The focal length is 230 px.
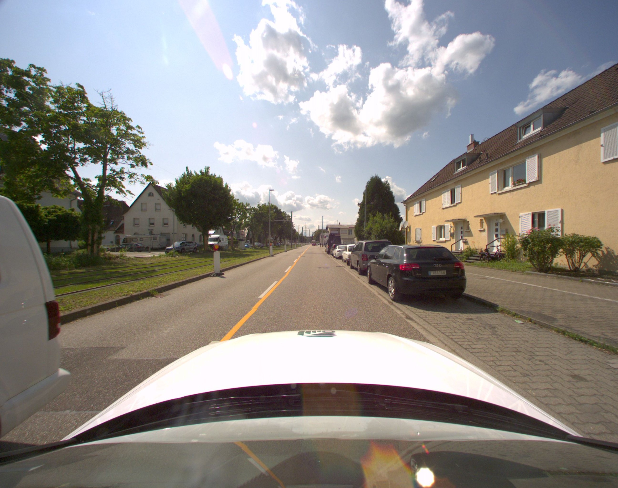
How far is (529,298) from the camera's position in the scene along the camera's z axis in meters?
5.42

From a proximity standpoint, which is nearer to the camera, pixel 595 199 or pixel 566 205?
pixel 595 199

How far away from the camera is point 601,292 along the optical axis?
5998 millimetres

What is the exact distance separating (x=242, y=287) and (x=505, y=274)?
1029 centimetres

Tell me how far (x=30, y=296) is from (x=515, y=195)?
1765 centimetres

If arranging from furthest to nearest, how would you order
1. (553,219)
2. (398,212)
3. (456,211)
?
(398,212)
(456,211)
(553,219)

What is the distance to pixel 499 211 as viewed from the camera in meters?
14.0

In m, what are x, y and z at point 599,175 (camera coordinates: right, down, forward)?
(11.30, -2.64, 9.14)

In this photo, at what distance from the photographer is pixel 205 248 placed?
107 ft

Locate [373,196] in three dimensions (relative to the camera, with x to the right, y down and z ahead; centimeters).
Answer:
(1034, -789, 4013)

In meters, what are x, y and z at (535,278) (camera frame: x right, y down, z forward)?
(7.74, 1.25, 8.04)

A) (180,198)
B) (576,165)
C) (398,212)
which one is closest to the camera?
(576,165)

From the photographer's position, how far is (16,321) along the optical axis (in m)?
1.54

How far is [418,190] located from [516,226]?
15.2 meters

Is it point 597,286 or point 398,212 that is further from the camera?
point 398,212

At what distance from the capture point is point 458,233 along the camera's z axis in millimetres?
18205

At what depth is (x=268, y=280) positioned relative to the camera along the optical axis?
32.3 feet

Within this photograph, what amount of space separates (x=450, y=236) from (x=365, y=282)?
13690 millimetres

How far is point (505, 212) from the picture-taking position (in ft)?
44.4

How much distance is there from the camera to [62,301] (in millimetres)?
1835

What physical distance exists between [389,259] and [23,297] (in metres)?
6.33

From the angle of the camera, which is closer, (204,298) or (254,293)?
(204,298)

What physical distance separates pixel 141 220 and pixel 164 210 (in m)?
4.81
